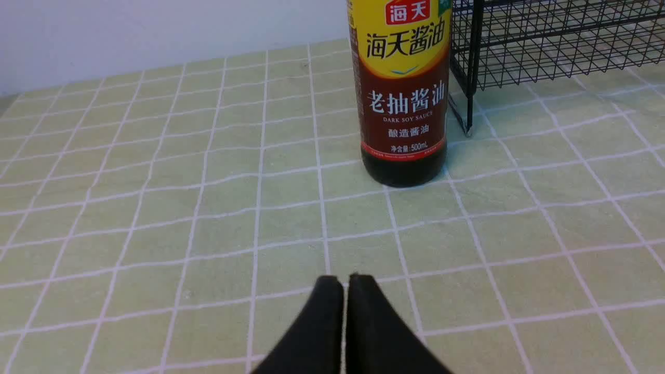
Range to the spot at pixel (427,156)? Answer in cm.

Around 33.0 cm.

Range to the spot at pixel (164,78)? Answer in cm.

Around 53.0 cm.

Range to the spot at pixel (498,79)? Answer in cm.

Around 43.9 cm.

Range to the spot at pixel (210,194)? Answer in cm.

Around 36.9 cm.

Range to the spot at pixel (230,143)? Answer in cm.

Around 41.8 cm.

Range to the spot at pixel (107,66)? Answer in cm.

Around 54.5 cm.

